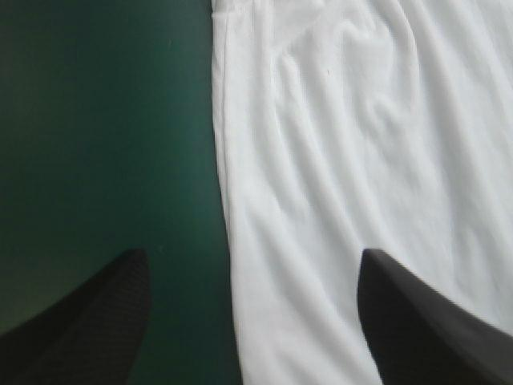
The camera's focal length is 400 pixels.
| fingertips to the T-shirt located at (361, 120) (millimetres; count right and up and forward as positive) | (73, 10, 161) |
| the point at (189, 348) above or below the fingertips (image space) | below |
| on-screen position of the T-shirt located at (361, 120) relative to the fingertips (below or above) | above |
